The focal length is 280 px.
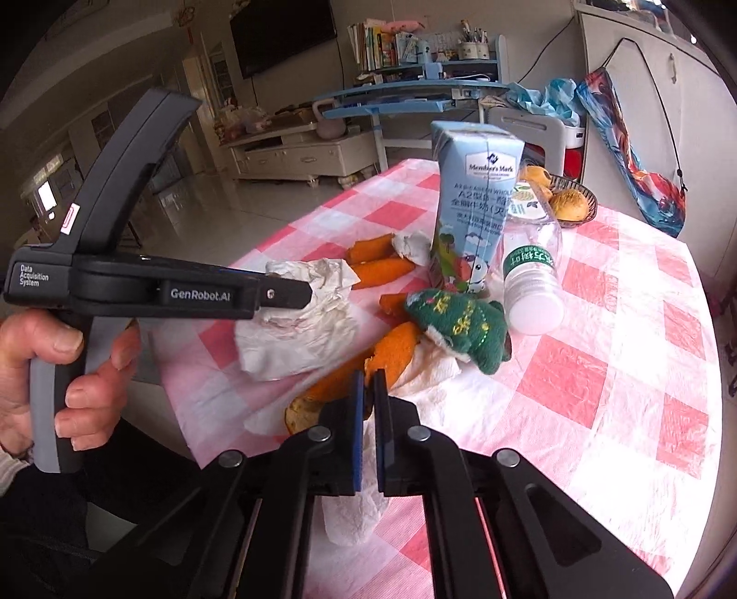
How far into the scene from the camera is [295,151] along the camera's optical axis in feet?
4.973

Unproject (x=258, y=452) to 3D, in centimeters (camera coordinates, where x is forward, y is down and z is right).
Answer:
(13.9, 8.2, -6.4)

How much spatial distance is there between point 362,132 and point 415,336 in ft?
5.118

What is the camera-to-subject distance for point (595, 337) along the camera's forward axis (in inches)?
6.04

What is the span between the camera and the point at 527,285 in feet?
0.469

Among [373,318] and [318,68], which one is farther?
[318,68]

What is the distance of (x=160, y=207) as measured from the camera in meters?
2.635

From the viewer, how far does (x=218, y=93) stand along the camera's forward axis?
207.4 cm

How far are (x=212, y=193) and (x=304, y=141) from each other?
4.554ft

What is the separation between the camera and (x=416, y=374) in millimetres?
147

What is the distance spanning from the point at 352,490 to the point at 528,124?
115.2 centimetres

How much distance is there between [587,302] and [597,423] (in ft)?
0.342

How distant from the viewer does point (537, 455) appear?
113 millimetres

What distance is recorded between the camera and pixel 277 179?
183.8cm

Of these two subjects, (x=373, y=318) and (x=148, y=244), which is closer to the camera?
(x=373, y=318)

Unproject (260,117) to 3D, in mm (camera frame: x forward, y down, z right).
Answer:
(1722, -1498, -849)

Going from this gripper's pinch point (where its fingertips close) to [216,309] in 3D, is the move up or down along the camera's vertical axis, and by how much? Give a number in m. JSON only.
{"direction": "up", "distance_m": 0.036}

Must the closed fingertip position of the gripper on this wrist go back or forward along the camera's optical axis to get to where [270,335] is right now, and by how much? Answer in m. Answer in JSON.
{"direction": "forward", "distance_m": 0.040}

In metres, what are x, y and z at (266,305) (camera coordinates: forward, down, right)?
(0.146, -0.002, -0.055)

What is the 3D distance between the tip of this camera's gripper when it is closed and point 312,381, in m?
0.056

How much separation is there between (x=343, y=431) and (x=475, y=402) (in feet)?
0.303

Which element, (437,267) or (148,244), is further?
(148,244)

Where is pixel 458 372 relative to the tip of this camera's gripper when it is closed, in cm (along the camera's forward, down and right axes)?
(1.7, -0.3, 4.7)

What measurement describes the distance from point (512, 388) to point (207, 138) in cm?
421.7

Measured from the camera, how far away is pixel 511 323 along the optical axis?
0.509 feet

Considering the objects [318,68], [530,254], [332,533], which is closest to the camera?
[332,533]

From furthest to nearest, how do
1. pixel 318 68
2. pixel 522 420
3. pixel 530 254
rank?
pixel 318 68 > pixel 530 254 > pixel 522 420
